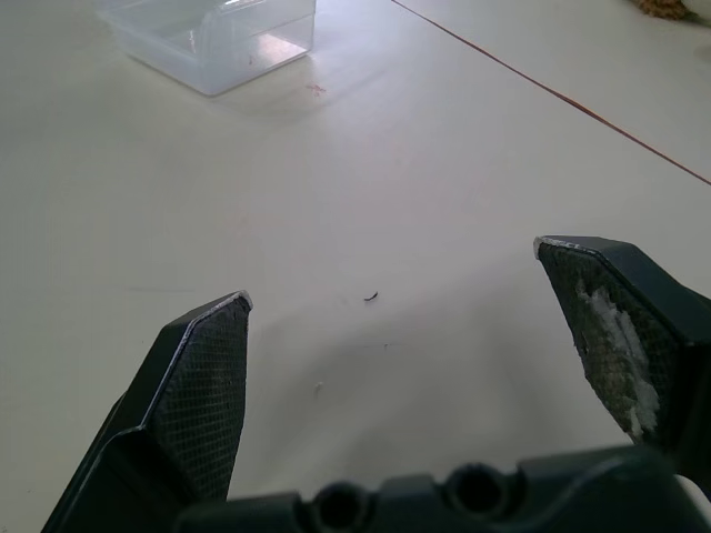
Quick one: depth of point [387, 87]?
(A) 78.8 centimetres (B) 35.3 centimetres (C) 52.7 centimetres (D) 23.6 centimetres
D
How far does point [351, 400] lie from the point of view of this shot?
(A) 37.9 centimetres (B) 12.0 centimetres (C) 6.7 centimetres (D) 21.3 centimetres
B
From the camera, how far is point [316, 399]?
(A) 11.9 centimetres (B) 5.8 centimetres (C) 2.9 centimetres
A
